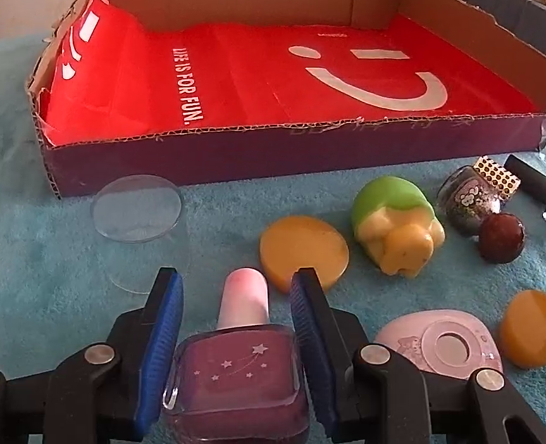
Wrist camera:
**How far back from the lens is the pink round case located at 441,340?**
5.0 in

**Which one is more in the foreground, the purple nail polish bottle located at 238,378 or the flat amber disc located at 305,251?**
the purple nail polish bottle

**How far is the purple nail polish bottle located at 238,378 to the flat amber disc located at 305,251?**
3.0 in

